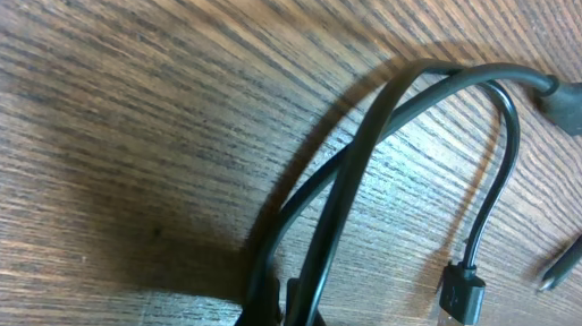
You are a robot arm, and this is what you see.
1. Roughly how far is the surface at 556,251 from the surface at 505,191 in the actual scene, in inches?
3.2 inches
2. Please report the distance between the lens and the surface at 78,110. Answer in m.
0.061 metres
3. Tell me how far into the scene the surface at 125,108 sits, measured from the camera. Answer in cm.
6.4 centimetres
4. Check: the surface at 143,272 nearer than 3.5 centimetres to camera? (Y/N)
N
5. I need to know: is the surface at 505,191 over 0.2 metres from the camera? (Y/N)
N
